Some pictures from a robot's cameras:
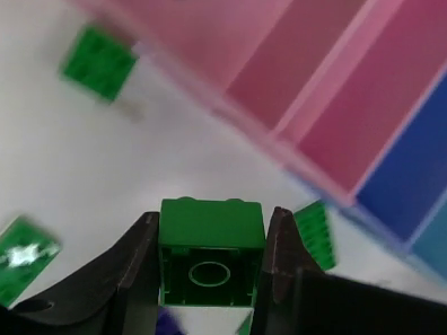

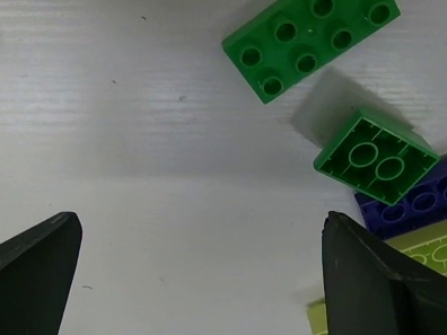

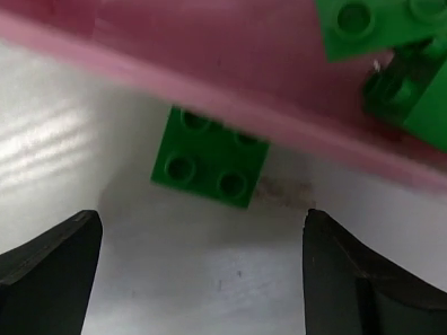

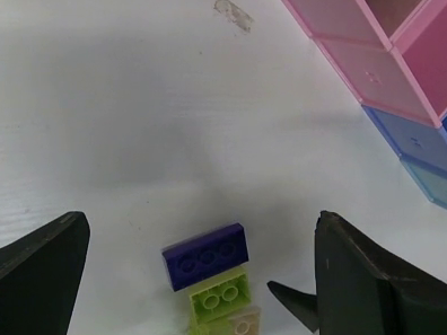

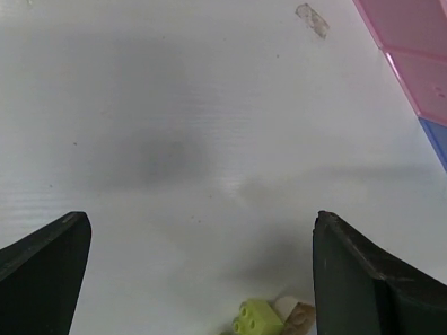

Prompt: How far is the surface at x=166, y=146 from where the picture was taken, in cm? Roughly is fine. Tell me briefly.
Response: Close to 28 cm.

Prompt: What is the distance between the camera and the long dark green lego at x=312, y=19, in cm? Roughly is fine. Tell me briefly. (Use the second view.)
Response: 17 cm or so.

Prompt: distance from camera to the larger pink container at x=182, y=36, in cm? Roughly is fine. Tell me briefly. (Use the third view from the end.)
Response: Its depth is about 14 cm.

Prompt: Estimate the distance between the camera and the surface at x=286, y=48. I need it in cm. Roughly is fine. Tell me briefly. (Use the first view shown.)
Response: About 27 cm from the camera.

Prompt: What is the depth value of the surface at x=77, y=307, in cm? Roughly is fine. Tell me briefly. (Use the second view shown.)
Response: Maybe 27 cm.

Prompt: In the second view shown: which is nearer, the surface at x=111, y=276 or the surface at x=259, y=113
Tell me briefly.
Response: Pretty sure it's the surface at x=259, y=113.

